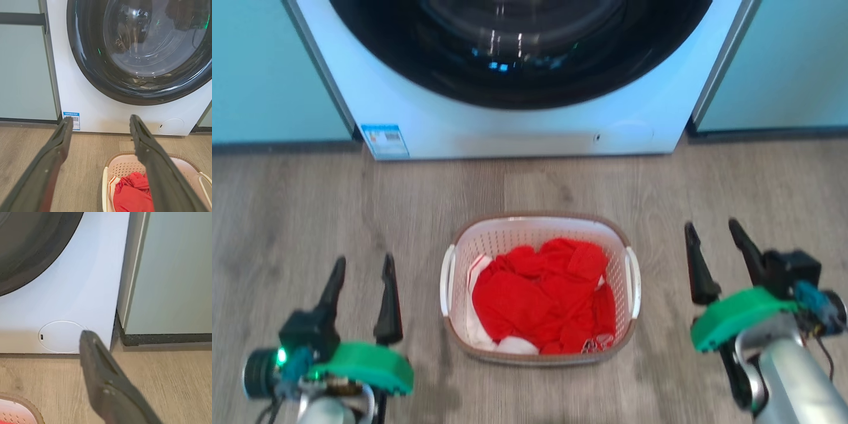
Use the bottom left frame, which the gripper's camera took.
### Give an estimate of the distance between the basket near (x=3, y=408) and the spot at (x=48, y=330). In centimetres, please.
About 20.5 centimetres

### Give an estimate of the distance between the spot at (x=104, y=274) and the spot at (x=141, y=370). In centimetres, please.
About 28.4 centimetres

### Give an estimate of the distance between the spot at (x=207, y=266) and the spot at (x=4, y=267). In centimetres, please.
About 37.2 centimetres

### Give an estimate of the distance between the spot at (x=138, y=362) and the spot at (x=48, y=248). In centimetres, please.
About 40.4 centimetres

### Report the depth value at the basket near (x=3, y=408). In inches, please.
About 17.0 inches

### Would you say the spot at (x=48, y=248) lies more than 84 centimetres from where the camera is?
Nope

